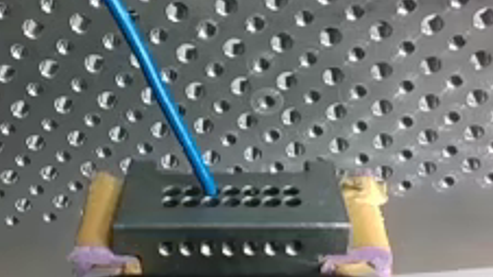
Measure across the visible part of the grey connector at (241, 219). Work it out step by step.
Physical size ≈ 3.8 cm
Opposite edges: (114, 219), (345, 219)
Size in pixels = 345 - 114 = 231 px
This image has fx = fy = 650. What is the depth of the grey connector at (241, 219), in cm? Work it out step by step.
Distance from the camera = focal length · physical size / size in pixels = 650 · 3.8 / 231 = 10.7 cm
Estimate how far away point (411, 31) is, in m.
0.264
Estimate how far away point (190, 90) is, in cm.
29.0
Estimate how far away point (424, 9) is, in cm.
25.8
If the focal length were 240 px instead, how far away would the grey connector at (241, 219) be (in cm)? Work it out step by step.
Distance from the camera = focal length · physical size / size in pixels = 240 · 3.8 / 231 = 3.9 cm
